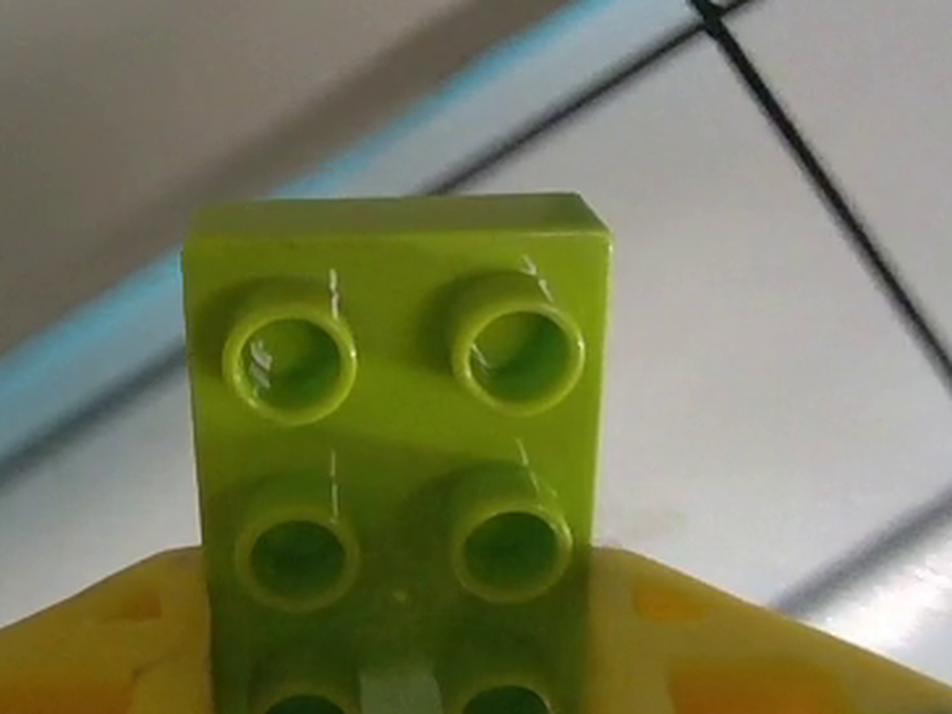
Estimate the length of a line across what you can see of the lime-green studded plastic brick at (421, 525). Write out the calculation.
True size ≈ 2.9 cm
Opposite edges: (202, 525), (589, 525)
Size in pixels = 589 − 202 = 387 px
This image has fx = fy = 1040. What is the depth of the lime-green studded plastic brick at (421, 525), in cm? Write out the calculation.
Depth = focal length × true size / size in pixels = 1040 × 2.9 / 387 = 7.8 cm
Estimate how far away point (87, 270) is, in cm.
19.8
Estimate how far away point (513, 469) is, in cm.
7.6
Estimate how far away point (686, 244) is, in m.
0.194
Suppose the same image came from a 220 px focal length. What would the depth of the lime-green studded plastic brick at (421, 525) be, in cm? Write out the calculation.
Depth = focal length × true size / size in pixels = 220 × 2.9 / 387 = 1.6 cm
